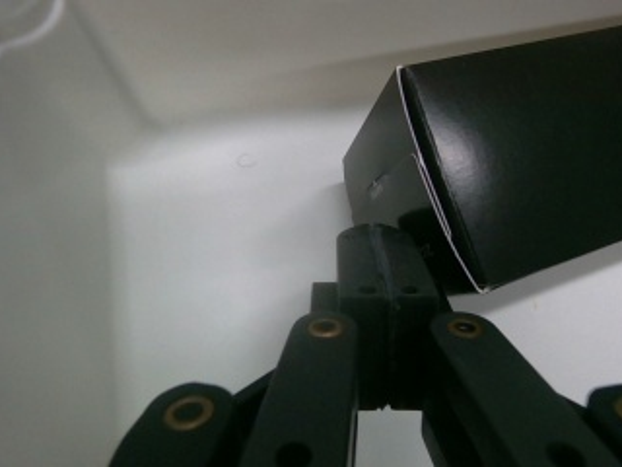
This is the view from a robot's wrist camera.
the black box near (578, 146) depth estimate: 3 inches
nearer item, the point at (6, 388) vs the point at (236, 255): the point at (6, 388)
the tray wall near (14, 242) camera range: 4 inches
